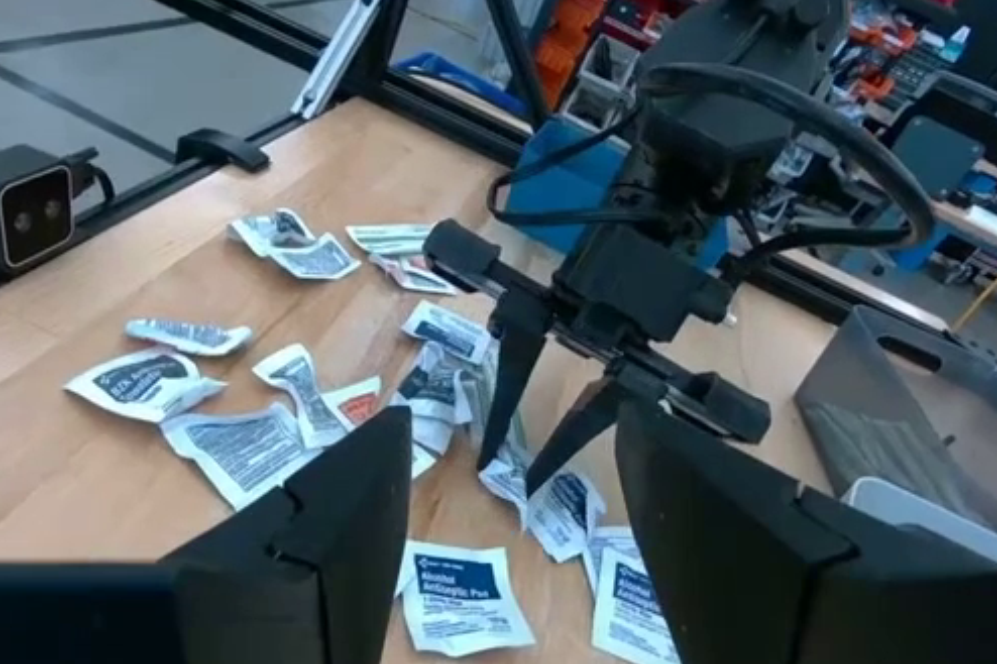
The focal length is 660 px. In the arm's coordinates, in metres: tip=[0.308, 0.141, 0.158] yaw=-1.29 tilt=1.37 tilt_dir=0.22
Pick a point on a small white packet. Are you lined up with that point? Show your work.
Small white packet: pixel (148, 384)
Spot straight below the gripper: below the image
Error right in the image ≈ -0.102 m
Error up in the image ≈ 0.140 m
Image right, in the arm's axes = (cos(yaw), sin(yaw)) = (cos(-1.29), sin(-1.29)) = (0.277, -0.961)
Image up, in the arm's axes = (-sin(yaw), cos(yaw)) = (0.961, 0.277)
Move = error right × image right + error up × image up = -0.102 × (0.277, -0.961) + 0.140 × (0.961, 0.277) = (0.106, 0.137) m
Goal = tip + move = (0.308, 0.141) + (0.106, 0.137) = (0.414, 0.278) m
Length of the move = √(0.106² + 0.137²) = 0.173 m
Lined up (within 0.02 m)? 0.173 ≥ 0.02, so no
